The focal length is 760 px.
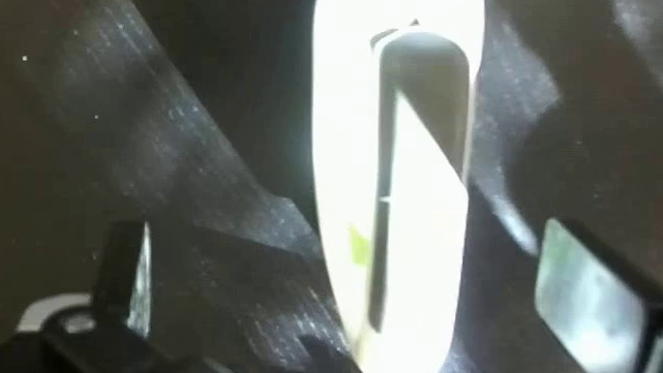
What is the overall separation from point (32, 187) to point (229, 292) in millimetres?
71

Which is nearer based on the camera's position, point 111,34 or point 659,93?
point 111,34

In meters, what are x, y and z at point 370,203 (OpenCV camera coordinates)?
(0.008, 0.004, 0.167)

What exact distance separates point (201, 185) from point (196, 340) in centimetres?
5.6

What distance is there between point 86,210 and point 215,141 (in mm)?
46

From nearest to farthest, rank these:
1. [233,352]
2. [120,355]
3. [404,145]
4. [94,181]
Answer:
[120,355] < [404,145] < [94,181] < [233,352]

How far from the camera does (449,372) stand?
263 mm

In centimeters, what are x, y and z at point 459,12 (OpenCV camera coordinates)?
(2.9, -4.0, 18.1)

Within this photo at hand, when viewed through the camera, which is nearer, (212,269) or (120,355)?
(120,355)

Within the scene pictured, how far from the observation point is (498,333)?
25.9 centimetres

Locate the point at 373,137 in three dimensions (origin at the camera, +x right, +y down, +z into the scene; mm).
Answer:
(8, -10, 160)

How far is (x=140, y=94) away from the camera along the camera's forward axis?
0.214 m

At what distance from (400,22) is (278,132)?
57 mm

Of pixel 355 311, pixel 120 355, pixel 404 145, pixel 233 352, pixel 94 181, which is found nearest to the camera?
pixel 120 355

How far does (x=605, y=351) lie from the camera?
14.9cm

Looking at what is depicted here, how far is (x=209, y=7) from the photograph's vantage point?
0.206m

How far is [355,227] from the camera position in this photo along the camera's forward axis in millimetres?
187

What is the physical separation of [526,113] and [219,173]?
90mm

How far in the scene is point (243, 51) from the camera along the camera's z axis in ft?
0.696

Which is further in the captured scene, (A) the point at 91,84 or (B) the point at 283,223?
(B) the point at 283,223

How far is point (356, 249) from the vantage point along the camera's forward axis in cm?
19.0

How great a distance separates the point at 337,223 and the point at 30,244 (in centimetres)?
10.0

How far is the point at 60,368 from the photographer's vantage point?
4.07 inches
